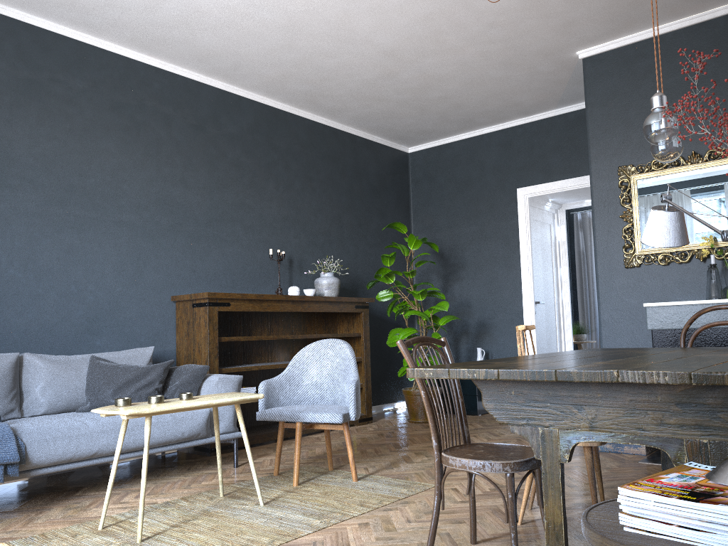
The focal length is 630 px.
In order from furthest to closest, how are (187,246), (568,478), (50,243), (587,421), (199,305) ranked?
1. (187,246)
2. (199,305)
3. (50,243)
4. (568,478)
5. (587,421)

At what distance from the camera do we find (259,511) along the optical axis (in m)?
3.02

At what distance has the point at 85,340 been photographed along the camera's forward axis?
14.1 feet

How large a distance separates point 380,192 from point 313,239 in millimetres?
1249

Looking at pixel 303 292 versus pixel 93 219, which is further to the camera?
pixel 303 292

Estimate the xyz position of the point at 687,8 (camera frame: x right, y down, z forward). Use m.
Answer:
(2.23, -1.90, 4.35)

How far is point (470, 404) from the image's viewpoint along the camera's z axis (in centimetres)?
619

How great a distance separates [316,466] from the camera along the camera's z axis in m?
4.04

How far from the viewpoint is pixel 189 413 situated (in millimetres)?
3843

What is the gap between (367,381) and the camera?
5.89 meters

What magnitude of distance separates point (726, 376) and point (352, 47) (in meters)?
4.02

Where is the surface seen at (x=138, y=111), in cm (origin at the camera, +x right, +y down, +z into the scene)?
(-169, -128, 473)

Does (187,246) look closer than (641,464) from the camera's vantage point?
No

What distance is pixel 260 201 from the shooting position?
5598 millimetres

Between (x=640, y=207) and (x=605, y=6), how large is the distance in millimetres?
1428

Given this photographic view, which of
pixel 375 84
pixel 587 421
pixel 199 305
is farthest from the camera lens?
pixel 375 84

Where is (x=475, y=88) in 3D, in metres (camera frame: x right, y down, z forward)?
(1.01, -1.75, 5.67)

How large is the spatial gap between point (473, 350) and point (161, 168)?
3.72 m

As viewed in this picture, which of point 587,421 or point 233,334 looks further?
point 233,334

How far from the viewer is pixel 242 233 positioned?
17.8 feet

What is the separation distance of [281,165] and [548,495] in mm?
4541

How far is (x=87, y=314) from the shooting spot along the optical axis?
4310 millimetres

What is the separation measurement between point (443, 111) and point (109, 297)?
3624 mm
